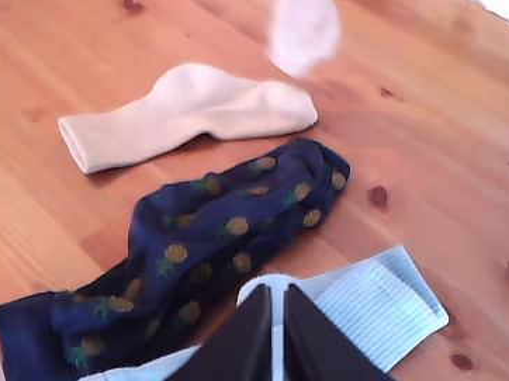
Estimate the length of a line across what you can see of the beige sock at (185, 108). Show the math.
True size ~ 20.6 cm
Edges: (62, 134), (294, 87)
Apparent size = sqrt((294 - 62)**2 + (134 - 87)**2) = 237 px
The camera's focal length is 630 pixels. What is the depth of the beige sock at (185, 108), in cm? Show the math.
Distance from the camera = focal length * true size / apparent size = 630 * 20.6 / 237 = 54.8 cm
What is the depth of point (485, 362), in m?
0.430
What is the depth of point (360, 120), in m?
0.589
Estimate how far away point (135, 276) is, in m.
0.428
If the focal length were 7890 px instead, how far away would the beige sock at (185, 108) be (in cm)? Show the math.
Distance from the camera = focal length * true size / apparent size = 7890 * 20.6 / 237 = 685.8 cm
